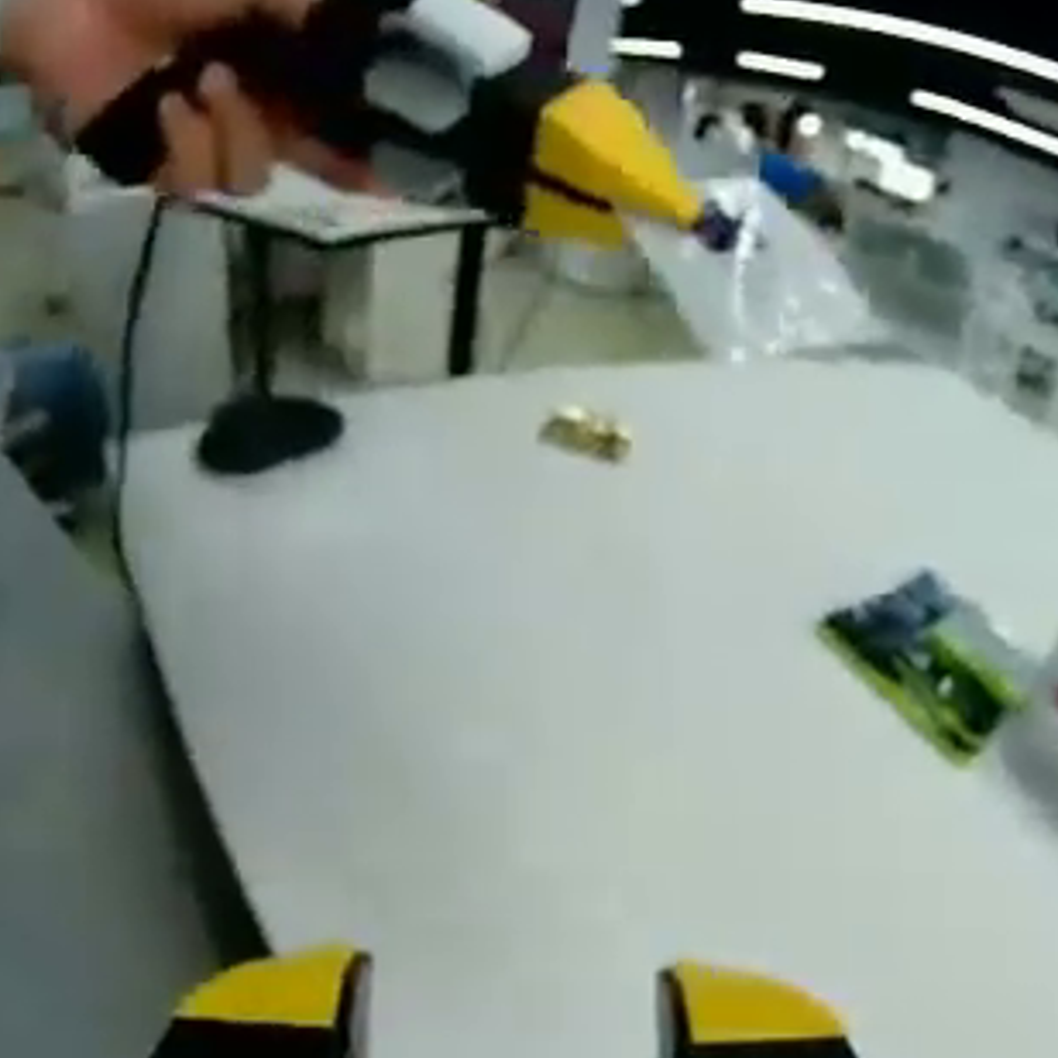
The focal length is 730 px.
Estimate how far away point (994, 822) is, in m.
0.283
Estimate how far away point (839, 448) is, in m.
0.590
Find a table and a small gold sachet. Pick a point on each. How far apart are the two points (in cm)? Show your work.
Table: at (561, 733), depth ≈ 29.9 cm
Small gold sachet: at (585, 427), depth ≈ 51.6 cm
Difference across the image ≈ 19.4 cm
Depth difference = 51.6 - 29.9 = 21.7 cm
Total distance = √(difference across the image² + depth difference²) = √(19.4² + 21.7²) = 29.1 cm
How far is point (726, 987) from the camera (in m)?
0.093
